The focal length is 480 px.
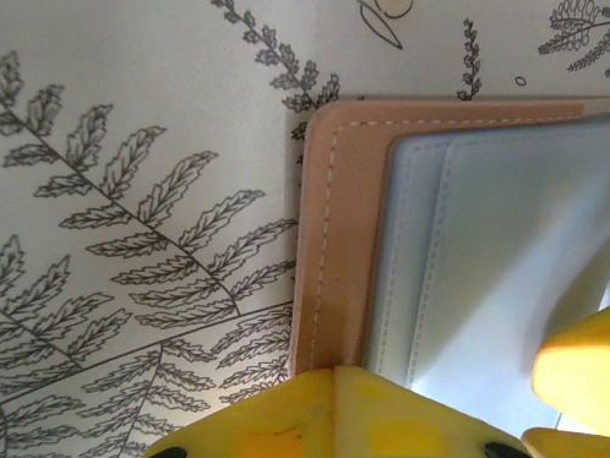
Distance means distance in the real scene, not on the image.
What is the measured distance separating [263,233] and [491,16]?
5.4 cm

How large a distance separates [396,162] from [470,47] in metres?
0.025

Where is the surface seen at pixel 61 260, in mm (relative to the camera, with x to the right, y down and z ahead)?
(-33, 4, 66)

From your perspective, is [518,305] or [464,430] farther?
[518,305]

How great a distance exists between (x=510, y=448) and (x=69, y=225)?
65 millimetres

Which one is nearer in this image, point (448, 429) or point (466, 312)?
point (448, 429)

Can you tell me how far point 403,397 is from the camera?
77 millimetres

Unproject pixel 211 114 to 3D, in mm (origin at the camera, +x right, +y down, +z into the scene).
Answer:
(-13, -16, 67)

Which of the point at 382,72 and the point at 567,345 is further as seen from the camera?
the point at 567,345

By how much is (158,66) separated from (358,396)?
2.28 inches

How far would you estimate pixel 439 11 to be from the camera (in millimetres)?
75

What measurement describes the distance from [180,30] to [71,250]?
0.108ft

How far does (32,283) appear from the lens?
0.215 feet

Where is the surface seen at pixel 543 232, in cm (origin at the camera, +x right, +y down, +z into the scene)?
(4.8, 0.1, 9.4)

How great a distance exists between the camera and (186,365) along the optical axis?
82mm

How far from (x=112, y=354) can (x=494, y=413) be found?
0.287 ft

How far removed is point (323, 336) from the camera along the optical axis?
0.283 ft

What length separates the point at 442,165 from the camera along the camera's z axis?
0.257 ft

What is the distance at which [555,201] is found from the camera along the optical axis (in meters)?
0.093

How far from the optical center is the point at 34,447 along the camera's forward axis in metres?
0.075

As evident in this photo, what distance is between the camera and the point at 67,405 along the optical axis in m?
0.075
